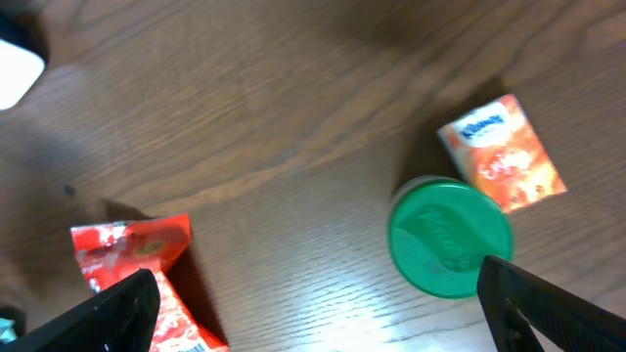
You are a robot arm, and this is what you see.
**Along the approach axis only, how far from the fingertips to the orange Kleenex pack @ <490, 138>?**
It's 134 mm.

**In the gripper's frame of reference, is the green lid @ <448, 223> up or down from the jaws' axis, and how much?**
The up/down move of the end effector in its own frame that lines it up with the green lid @ <448, 223> is 23 mm down.

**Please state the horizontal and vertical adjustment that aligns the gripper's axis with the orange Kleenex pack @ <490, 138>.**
Shift 121 mm right and 5 mm up.

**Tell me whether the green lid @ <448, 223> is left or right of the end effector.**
For the green lid @ <448, 223>, it's right.

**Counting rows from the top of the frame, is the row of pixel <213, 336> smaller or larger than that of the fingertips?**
The row number is larger for pixel <213, 336>.

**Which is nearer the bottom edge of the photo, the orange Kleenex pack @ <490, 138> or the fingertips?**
The fingertips are closer to the bottom edge than the orange Kleenex pack @ <490, 138>.

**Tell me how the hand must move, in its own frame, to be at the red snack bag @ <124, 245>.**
It's 176 mm left, 114 mm down and 170 mm forward in the gripper's frame.

